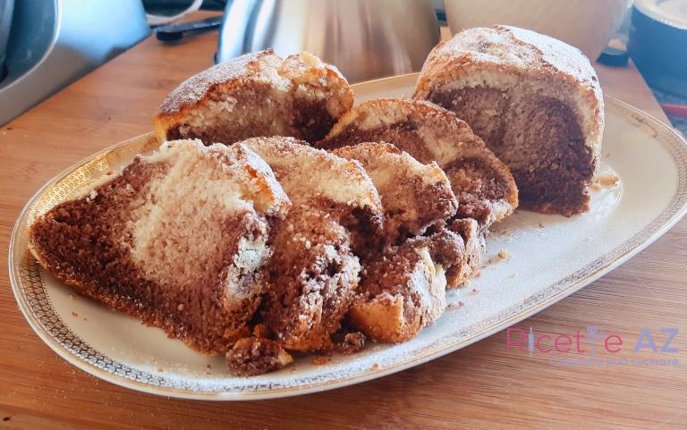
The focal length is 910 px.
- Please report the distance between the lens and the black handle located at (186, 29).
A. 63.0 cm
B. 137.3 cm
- A.
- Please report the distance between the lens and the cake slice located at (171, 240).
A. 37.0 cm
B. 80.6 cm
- A.
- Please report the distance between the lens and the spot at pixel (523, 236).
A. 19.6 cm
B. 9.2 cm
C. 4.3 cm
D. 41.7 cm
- D.
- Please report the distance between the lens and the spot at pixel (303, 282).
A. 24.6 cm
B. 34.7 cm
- B.
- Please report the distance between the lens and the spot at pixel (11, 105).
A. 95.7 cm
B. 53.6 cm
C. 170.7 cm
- B.
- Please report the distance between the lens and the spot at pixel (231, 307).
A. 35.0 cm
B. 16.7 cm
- A.
